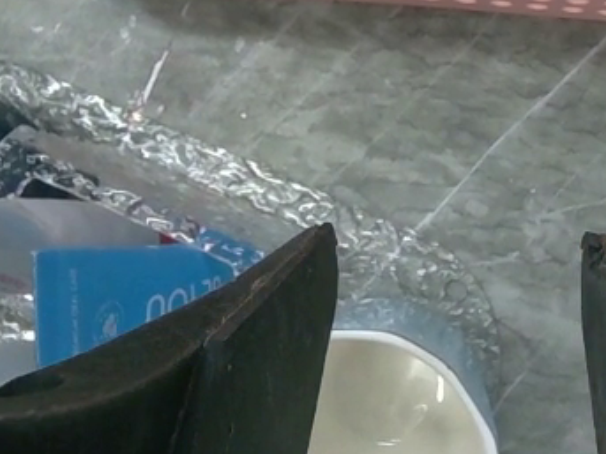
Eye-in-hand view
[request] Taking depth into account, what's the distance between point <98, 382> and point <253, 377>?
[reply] 0.9 in
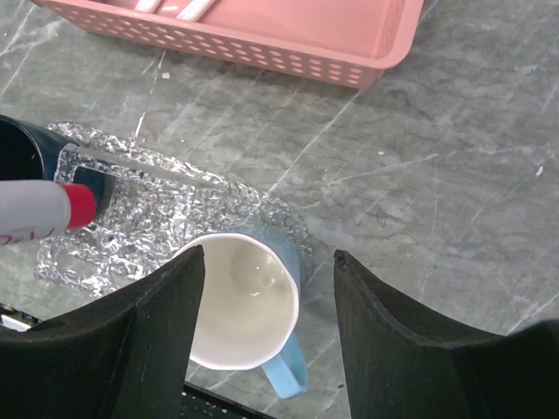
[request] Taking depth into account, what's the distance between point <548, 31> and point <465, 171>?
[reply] 5.2 in
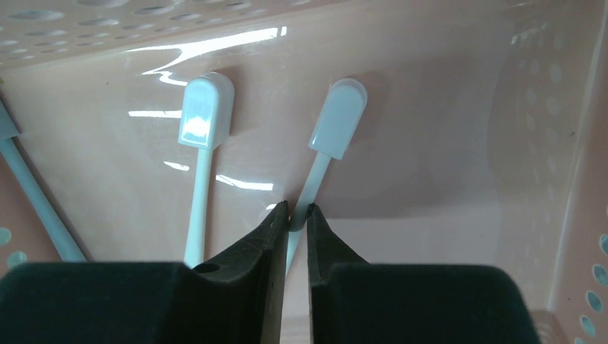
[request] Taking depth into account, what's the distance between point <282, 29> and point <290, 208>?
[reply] 3.1 in
